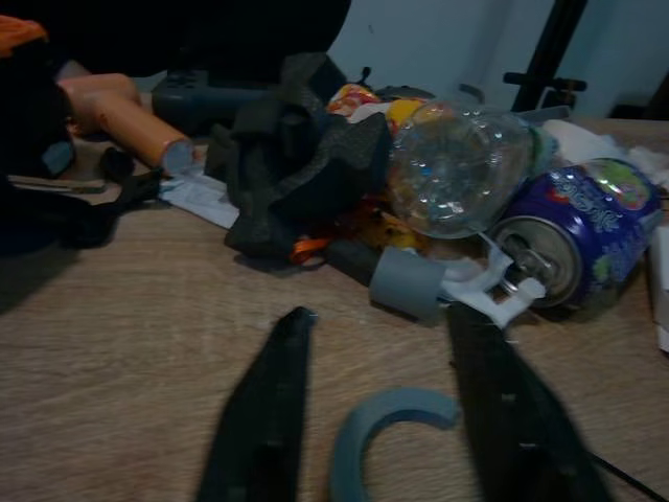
**From the surface at (279, 226), how far is the surface at (473, 175)?**
Roughly 97 millimeters.

**From the surface at (429, 303), how far is the surface at (131, 96)?**
Roughly 266 millimeters.

**From the surface at (438, 139), how far is the surface at (118, 110)?**
Roughly 221 millimeters.

